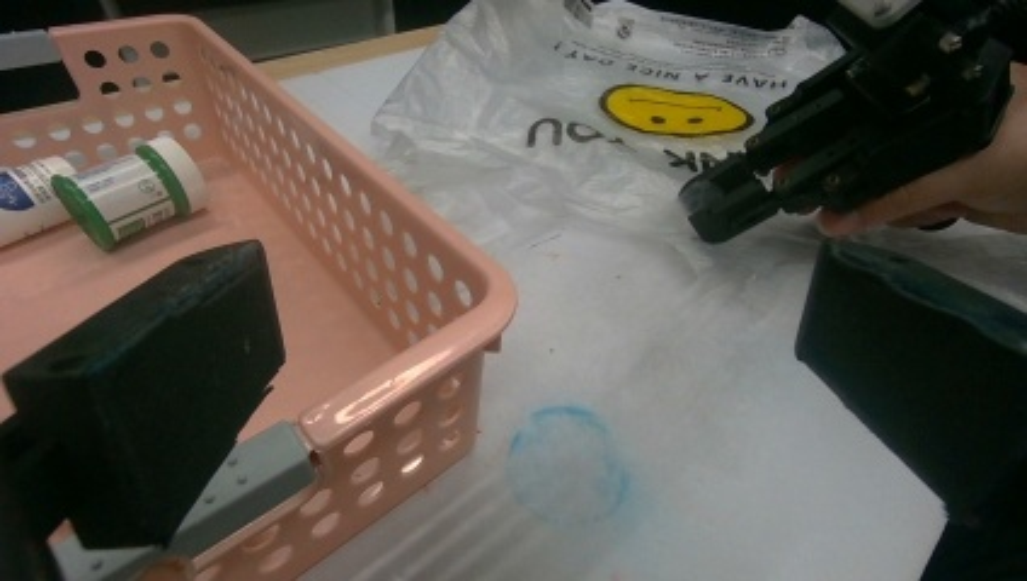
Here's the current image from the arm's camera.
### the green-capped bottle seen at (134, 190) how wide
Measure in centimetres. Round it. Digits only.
3

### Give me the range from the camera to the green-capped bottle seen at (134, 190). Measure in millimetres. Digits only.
255

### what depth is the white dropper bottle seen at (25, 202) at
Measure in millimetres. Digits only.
253

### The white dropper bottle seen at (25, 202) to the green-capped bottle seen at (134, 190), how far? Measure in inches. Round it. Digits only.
2

